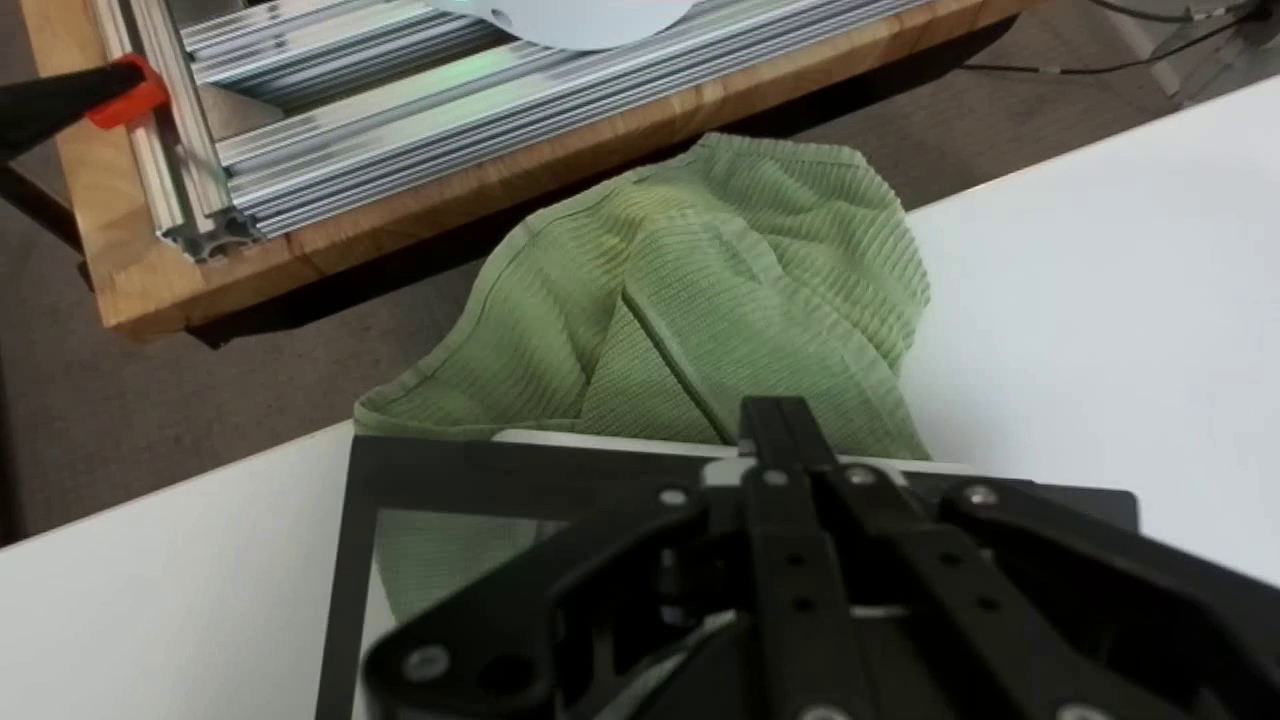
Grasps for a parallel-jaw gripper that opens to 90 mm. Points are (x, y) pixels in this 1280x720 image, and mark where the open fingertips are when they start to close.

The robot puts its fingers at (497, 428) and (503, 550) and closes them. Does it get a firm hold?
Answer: Yes

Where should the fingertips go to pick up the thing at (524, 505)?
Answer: [[497, 565], [503, 415]]

